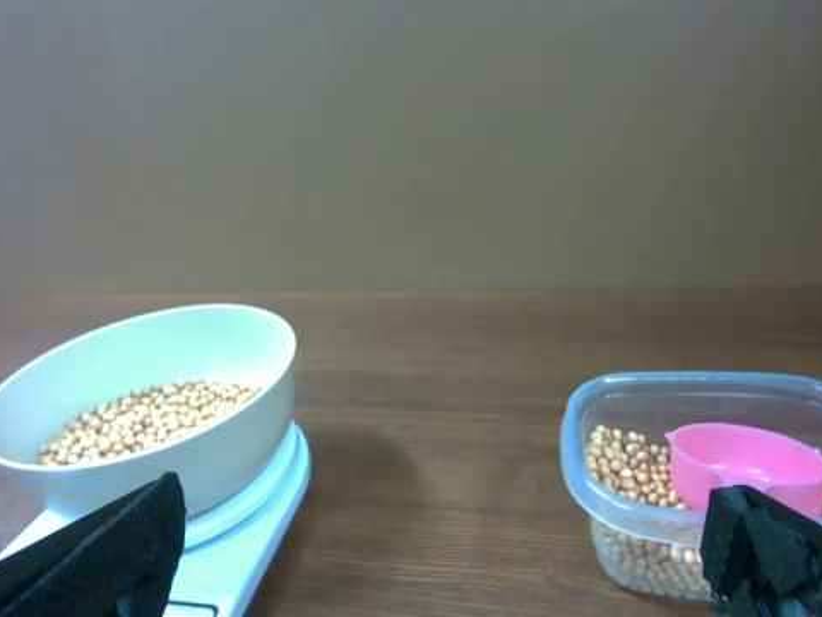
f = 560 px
* **the pink scoop at <726, 455> approach depth from the jaw tips:** 176 millimeters
* **L/R of the pink scoop at <726, 455> w.r.t. gripper:** right
* **end effector approach offset of the white bowl at <209, 341>:** 276 millimeters
* **fingertip centering move for the scale at <237, 532>:** left: 120 millimeters and down: 168 millimeters
* **sideways alignment to the white bowl at <209, 341>:** left: 176 millimeters
* **the scale at <237, 532> offset from fingertips along pointing direction:** 154 millimeters
